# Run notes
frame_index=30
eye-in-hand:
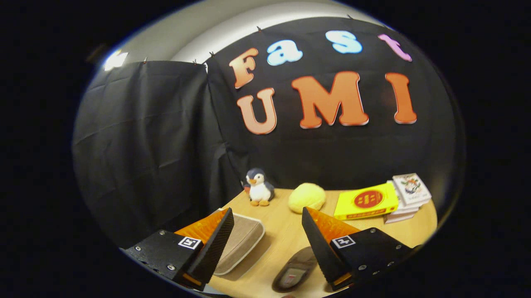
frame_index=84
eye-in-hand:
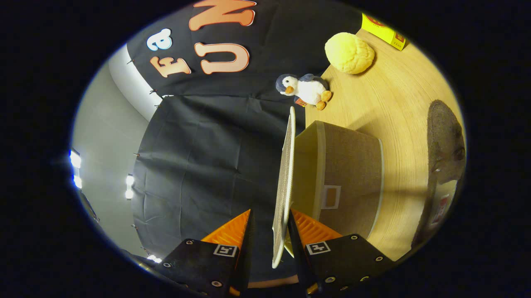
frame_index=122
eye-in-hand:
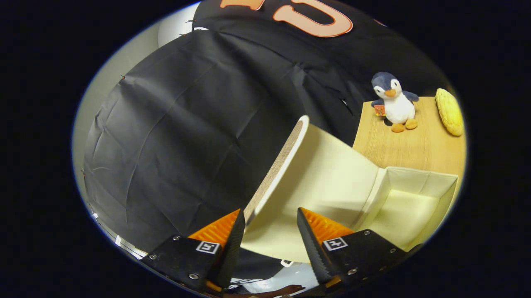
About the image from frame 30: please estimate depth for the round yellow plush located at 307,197 around 53.4 centimetres
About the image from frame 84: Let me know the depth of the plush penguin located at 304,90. around 45.8 centimetres
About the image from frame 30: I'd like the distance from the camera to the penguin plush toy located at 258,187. around 69.3 centimetres
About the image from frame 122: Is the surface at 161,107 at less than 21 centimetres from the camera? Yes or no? no
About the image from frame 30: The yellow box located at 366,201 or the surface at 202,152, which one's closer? the yellow box located at 366,201
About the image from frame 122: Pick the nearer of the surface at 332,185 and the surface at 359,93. the surface at 332,185
